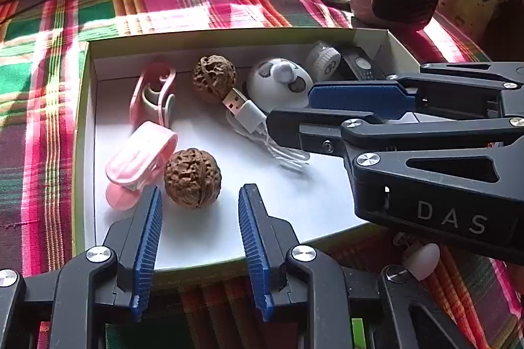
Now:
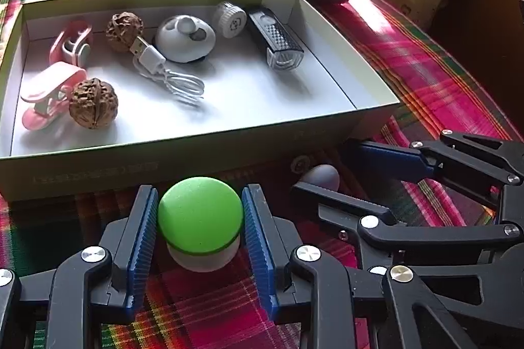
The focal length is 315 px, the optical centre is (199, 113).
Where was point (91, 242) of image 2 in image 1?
[199, 341]
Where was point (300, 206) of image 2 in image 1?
hidden
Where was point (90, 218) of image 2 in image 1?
[197, 313]
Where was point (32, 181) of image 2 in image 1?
hidden
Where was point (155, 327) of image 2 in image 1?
out of view
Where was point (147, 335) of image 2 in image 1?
out of view
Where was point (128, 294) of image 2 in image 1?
on the gripper
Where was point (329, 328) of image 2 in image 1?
on the gripper
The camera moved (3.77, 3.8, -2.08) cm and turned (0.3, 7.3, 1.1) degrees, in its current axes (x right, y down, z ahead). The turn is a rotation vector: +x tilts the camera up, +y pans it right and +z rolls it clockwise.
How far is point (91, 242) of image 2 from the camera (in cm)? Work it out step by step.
In image 1: (199, 341)
Lens distortion: too large to triangulate
Depth by eye ~ 13.0 cm
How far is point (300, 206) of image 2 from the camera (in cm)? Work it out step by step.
In image 1: hidden, so can't triangulate
Depth by eye ~ 14.1 cm
